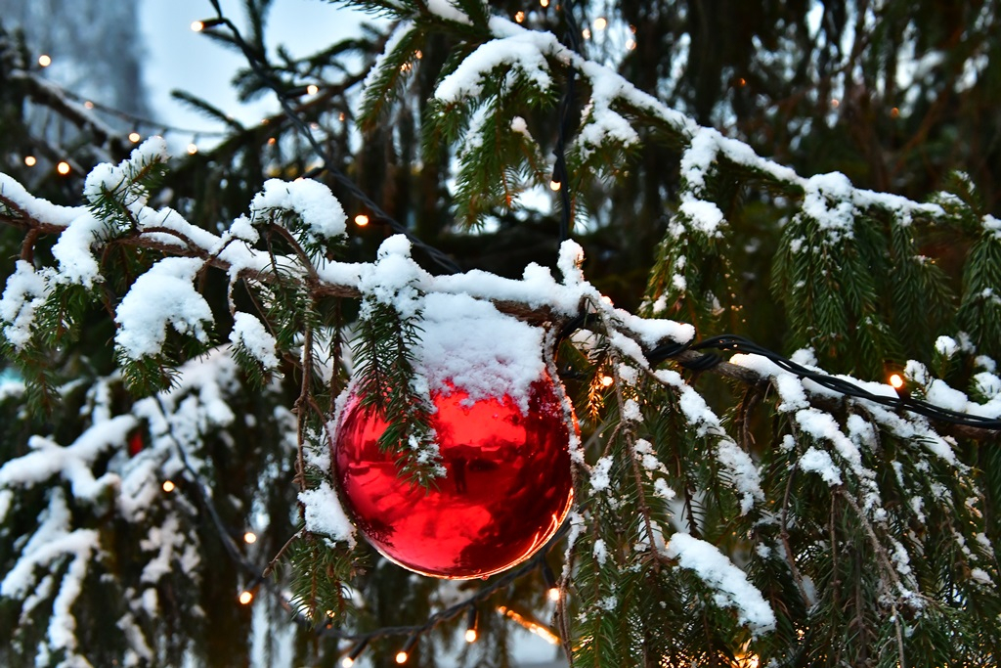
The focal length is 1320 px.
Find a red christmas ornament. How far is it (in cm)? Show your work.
Pixel: (471, 491)
Opposite edges: (347, 503), (570, 467)
Size in pixels = √((570 − 347)² + (503 − 467)²) = 226 px
Physical size ≈ 14.2 cm
Depth = focal length × physical size / size in pixels = 1320 × 14.2 / 226 = 82.9 cm
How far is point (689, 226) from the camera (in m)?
1.068
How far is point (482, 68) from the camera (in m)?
0.984
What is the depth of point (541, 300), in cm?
84.5
